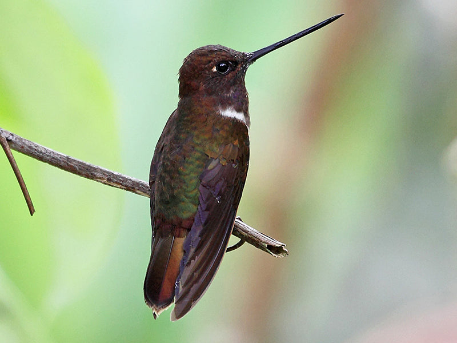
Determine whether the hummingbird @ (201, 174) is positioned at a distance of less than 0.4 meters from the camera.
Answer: Yes.
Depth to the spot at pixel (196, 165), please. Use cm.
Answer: 24.7
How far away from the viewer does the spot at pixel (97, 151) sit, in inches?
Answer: 11.9
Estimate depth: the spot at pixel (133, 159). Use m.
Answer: 0.327
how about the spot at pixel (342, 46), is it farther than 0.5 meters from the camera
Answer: No.
